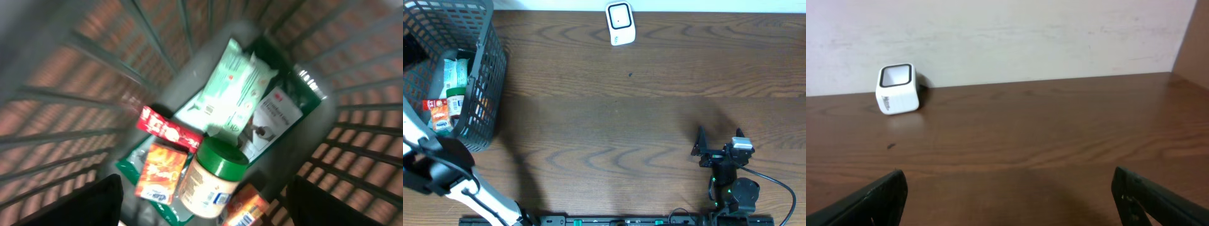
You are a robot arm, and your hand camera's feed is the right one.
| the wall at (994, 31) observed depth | 0.533m |
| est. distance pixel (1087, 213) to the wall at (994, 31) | 0.459m |
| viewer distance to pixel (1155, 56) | 0.592m |
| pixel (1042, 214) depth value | 0.250m |
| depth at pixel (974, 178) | 0.305m |
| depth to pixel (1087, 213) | 0.247m |
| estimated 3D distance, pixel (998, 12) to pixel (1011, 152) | 0.359m |
